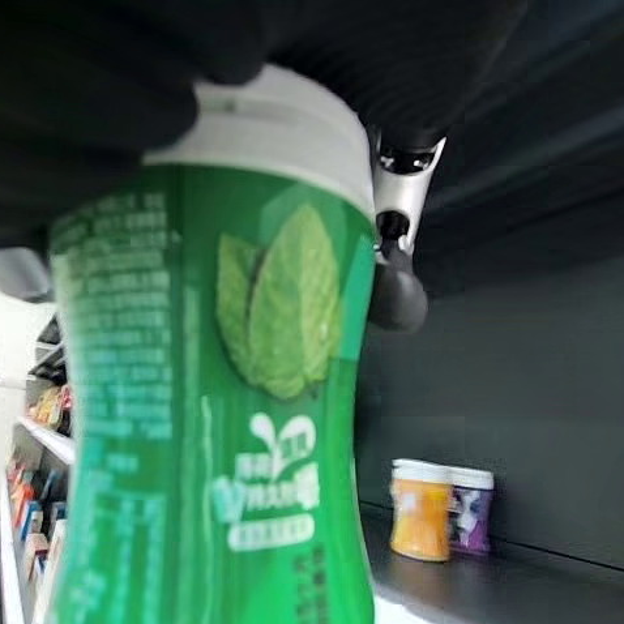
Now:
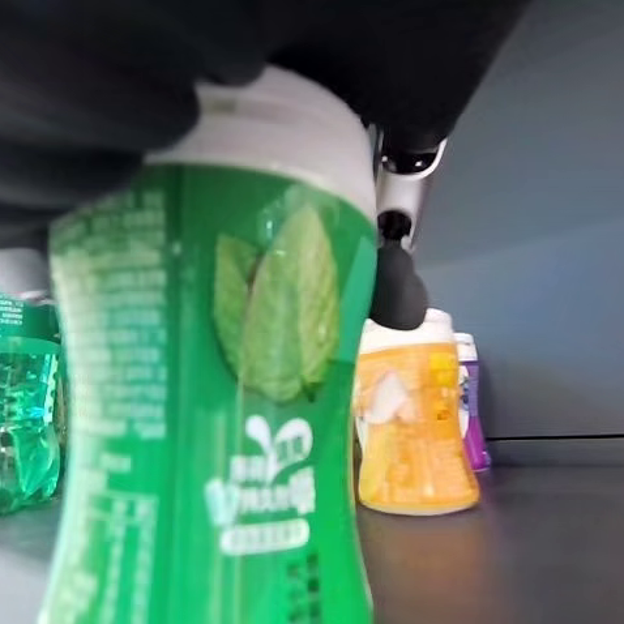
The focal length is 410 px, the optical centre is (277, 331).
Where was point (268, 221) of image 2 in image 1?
moved
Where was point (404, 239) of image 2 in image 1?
on the gripper
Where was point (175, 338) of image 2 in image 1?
moved
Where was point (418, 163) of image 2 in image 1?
on the gripper
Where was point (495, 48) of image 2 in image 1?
on the gripper
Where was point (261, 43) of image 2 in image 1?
on the gripper
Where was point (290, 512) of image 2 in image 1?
moved
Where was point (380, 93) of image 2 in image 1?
on the gripper
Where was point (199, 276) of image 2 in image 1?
moved
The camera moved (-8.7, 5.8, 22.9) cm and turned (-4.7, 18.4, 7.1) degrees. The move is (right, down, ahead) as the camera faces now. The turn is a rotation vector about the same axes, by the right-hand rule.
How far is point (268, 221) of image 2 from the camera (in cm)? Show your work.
Same point in image 1: it moved, so can't triangulate
Depth by eye ≈ 6.1 cm
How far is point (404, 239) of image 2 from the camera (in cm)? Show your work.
Same point in image 1: it moves with the camera, so can't triangulate
Depth by eye ≈ 11.6 cm
